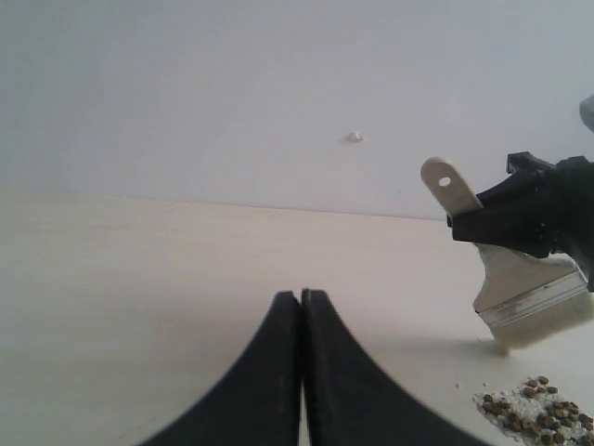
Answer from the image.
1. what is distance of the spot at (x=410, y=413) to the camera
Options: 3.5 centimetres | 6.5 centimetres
6.5 centimetres
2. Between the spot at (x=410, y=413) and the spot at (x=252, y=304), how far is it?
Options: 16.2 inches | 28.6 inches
16.2 inches
